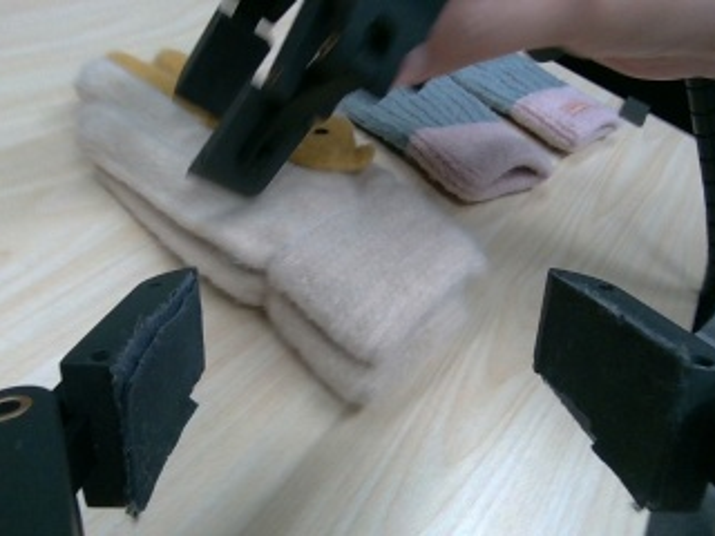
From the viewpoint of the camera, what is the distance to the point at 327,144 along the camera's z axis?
0.623 feet

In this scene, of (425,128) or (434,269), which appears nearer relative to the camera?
(434,269)

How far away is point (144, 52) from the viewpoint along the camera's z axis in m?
0.280

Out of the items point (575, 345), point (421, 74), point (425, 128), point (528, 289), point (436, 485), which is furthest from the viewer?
point (425, 128)

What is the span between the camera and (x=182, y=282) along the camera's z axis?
0.088m

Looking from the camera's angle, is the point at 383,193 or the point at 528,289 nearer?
the point at 383,193

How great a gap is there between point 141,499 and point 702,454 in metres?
0.082

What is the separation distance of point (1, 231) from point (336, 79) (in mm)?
146

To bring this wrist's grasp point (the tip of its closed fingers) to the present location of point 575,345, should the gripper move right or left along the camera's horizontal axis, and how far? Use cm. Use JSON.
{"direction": "right", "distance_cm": 3.7}

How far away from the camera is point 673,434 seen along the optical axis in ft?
0.235

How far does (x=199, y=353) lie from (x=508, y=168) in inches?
8.28

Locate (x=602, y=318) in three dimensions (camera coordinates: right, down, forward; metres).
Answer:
(0.041, 0.009, 0.085)

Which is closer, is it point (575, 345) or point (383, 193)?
point (575, 345)

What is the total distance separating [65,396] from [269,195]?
4.77 inches

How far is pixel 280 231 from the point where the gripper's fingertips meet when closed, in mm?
64

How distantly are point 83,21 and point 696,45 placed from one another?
1.020ft

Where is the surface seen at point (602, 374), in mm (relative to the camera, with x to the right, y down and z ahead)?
(42, 18, 85)

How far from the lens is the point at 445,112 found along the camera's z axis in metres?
0.303

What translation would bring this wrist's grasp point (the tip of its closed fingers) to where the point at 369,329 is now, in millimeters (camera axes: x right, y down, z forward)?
(1, 12, 41)

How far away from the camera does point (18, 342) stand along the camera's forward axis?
0.152m

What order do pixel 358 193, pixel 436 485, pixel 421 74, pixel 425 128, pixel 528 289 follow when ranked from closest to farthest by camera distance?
pixel 421 74
pixel 436 485
pixel 358 193
pixel 528 289
pixel 425 128

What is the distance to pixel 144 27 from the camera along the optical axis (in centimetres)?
29.8

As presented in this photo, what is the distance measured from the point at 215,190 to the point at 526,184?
187 millimetres

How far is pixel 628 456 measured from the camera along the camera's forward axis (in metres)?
0.079

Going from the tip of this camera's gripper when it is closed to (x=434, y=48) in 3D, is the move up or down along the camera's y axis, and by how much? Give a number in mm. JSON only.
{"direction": "up", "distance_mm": 69}

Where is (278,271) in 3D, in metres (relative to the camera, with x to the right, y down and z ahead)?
(-0.027, 0.001, 0.161)

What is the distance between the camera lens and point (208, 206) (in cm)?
17.1
